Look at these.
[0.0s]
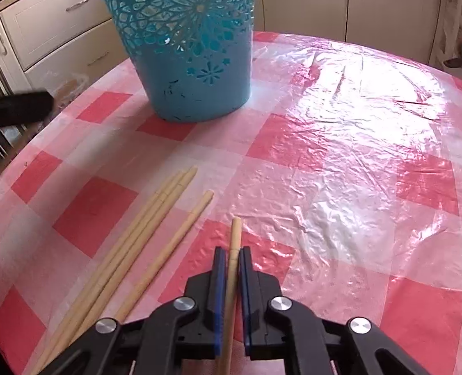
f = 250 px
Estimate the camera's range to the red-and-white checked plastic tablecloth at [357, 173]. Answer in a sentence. From the viewpoint of this photo, the red-and-white checked plastic tablecloth at [357, 173] is 16 cm away.
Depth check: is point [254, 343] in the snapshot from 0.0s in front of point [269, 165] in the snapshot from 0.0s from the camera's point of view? Yes
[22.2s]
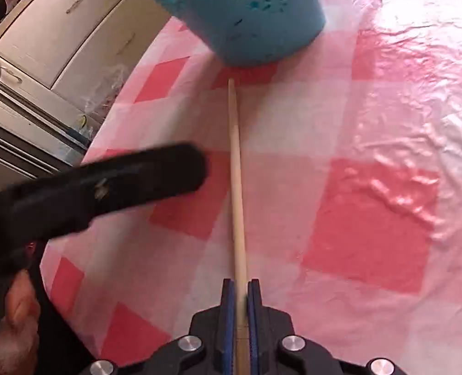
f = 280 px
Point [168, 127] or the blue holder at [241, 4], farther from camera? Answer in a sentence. Ranking point [168, 127] and the blue holder at [241, 4] by depth, the farther comes out as point [168, 127].
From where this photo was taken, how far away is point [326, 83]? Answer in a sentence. Point [326, 83] sits 16 cm from the camera.
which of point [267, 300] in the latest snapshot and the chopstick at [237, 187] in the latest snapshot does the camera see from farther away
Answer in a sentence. Of point [267, 300] in the latest snapshot and the chopstick at [237, 187] in the latest snapshot, the one sitting further away is the chopstick at [237, 187] in the latest snapshot.
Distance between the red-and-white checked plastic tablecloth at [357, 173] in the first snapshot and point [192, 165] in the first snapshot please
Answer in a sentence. As the crow flies, the red-and-white checked plastic tablecloth at [357, 173] in the first snapshot to point [192, 165] in the first snapshot is 12 cm.
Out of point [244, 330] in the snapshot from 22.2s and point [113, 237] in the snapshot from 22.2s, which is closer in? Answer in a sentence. Measured from the camera, the closer of point [244, 330] in the snapshot from 22.2s and point [113, 237] in the snapshot from 22.2s is point [244, 330] in the snapshot from 22.2s.
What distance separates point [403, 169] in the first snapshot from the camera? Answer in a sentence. The estimated depth of point [403, 169] in the first snapshot from the camera is 15 cm.
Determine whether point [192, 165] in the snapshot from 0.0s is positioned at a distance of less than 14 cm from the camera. No
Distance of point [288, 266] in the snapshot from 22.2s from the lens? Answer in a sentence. From where the picture was taken, point [288, 266] in the snapshot from 22.2s is about 12 cm away.
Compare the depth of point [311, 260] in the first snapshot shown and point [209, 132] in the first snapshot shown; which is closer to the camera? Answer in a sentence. Between point [311, 260] in the first snapshot shown and point [209, 132] in the first snapshot shown, the one more in the foreground is point [311, 260] in the first snapshot shown.
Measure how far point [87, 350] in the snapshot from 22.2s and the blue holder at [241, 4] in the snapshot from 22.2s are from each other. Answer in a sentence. The distance of point [87, 350] in the snapshot from 22.2s from the blue holder at [241, 4] in the snapshot from 22.2s is about 27 cm.
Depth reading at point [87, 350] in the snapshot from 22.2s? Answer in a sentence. The distance from the camera to point [87, 350] in the snapshot from 22.2s is 17 cm.
